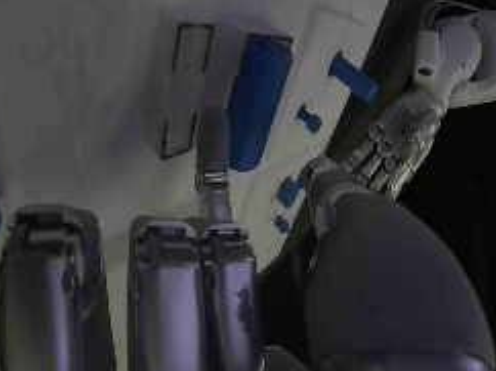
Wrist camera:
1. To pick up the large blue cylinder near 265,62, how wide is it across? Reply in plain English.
The estimated width of the large blue cylinder near 265,62 is 25 mm.
